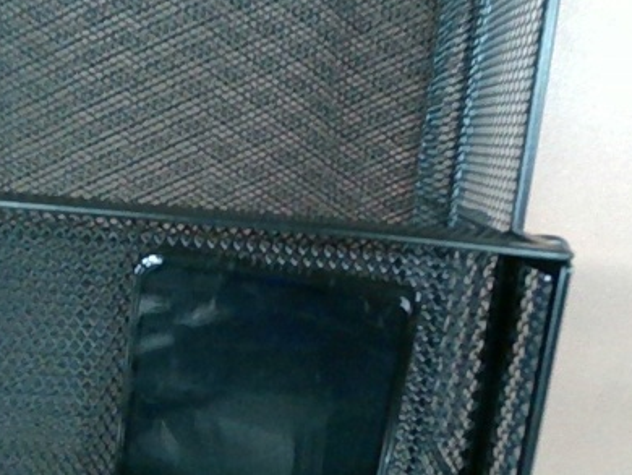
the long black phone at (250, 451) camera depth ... 6.4 in
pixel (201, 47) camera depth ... 10.8 in
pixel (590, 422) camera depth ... 12.6 in
